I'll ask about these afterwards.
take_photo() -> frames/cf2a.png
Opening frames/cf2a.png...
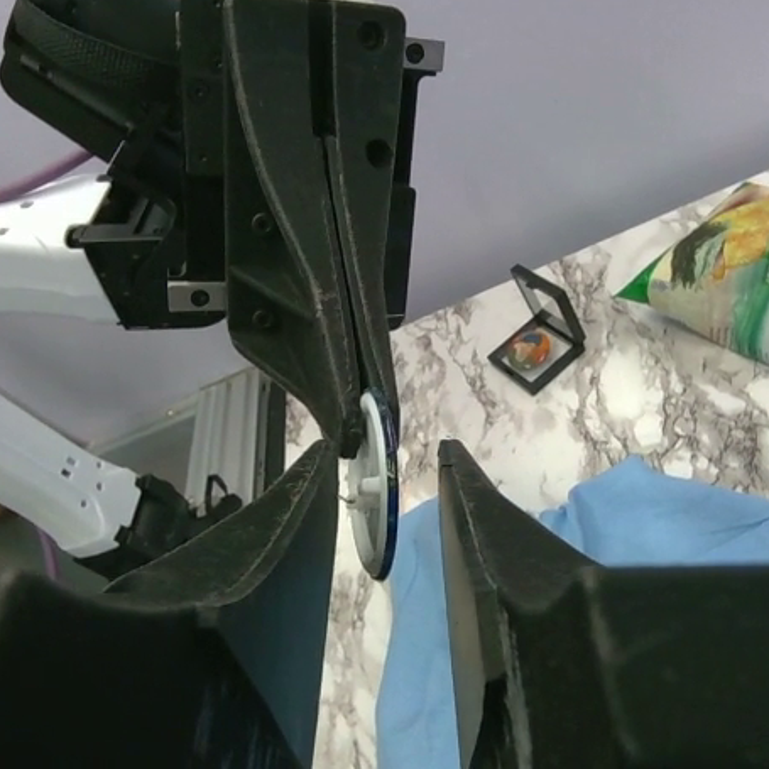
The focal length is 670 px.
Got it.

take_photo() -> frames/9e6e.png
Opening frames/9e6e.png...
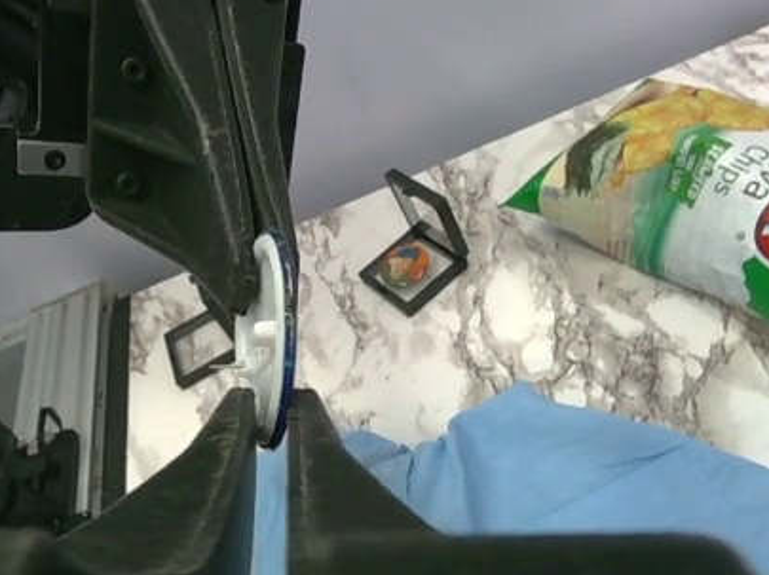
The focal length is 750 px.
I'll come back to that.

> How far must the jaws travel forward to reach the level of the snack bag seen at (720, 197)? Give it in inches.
About 10.7 inches.
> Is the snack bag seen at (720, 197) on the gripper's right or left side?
Should be right.
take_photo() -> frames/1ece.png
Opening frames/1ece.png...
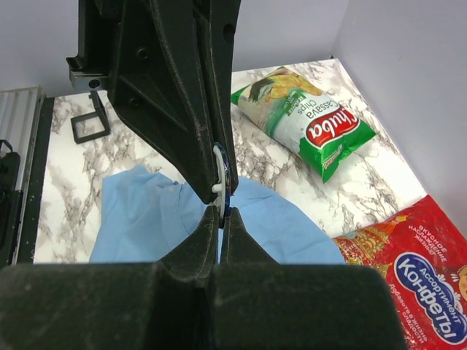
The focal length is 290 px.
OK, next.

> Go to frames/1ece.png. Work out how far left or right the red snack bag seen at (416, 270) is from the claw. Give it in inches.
Looks like 10.9 inches right.
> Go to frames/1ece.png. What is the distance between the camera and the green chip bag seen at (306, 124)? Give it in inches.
I'd estimate 20.4 inches.
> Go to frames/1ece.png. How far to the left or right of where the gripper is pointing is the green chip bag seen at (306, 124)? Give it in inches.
It's 5.4 inches right.
